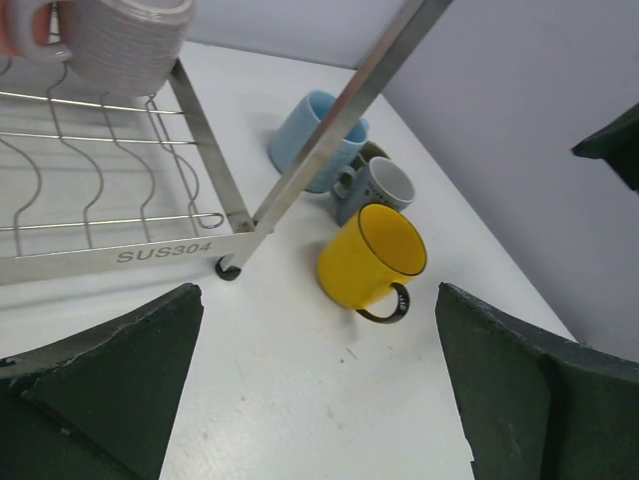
Query: Lateral offset, tool tip to the light blue cup at column 298, row 127, in cm? Just the number. Count right as positive.
Result: -3.0
Query: the yellow mug less than 13 cm from the end effector fingertips
Yes or no?
Result: No.
Query: Estimate how far from the lens the light blue cup at column 298, row 127 is. Answer in cm. Just the number.
Result: 45.6
